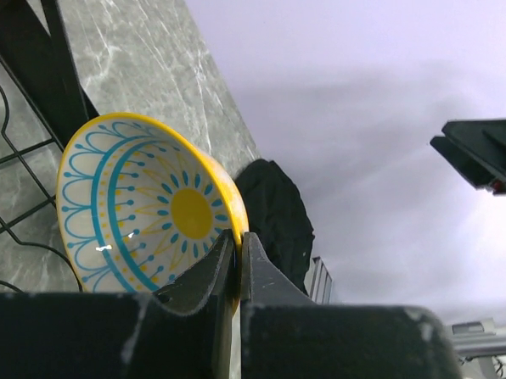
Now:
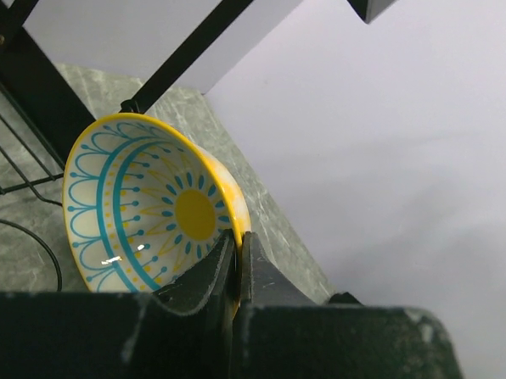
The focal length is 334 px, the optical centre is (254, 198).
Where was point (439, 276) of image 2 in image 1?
[351, 155]
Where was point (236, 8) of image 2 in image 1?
out of view
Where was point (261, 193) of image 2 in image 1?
[202, 52]
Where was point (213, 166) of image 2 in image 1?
moved
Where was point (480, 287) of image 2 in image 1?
[381, 167]
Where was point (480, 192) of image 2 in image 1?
[402, 82]
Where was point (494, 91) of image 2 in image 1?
out of view
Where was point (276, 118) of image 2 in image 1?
out of view
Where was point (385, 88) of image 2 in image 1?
out of view
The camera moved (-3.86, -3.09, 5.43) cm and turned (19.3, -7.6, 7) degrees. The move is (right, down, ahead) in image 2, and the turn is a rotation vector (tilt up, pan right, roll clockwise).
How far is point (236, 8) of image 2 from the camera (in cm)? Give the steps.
Same point in image 1: out of view, so can't triangulate
Depth by eye: about 16.9 cm
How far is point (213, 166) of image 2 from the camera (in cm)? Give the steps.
Same point in image 1: it moved, so can't triangulate
Depth by eye: about 14.4 cm
